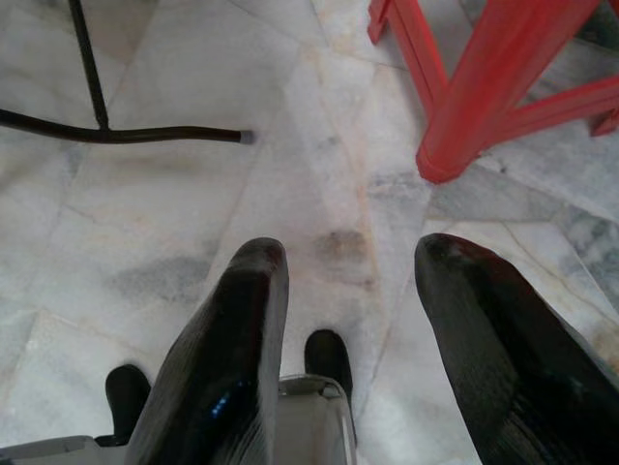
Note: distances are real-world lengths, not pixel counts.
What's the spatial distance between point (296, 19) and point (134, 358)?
69.7 centimeters
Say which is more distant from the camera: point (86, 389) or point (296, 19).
Point (296, 19)
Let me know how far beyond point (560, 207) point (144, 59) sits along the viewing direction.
14.4 centimeters
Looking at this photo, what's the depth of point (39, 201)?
74.8 centimeters
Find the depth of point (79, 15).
68.0 centimeters
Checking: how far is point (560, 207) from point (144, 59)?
84.5 centimeters
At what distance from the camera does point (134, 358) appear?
66.9 centimeters
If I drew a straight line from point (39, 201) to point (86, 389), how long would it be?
36.2 centimeters
